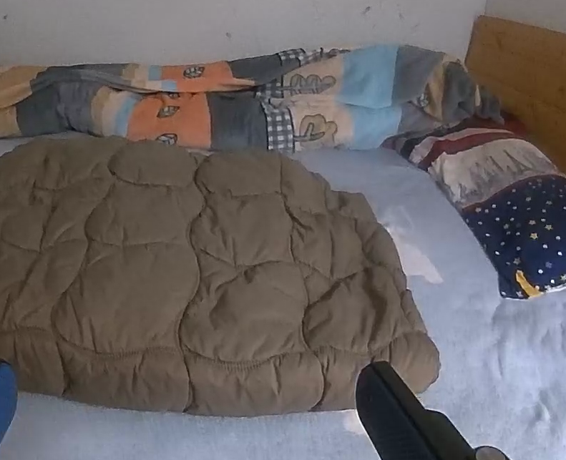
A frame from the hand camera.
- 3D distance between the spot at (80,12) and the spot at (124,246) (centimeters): 115.1
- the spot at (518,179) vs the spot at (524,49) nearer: spot at (518,179)
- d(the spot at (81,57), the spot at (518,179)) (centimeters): 125.5
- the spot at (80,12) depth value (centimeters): 114.0
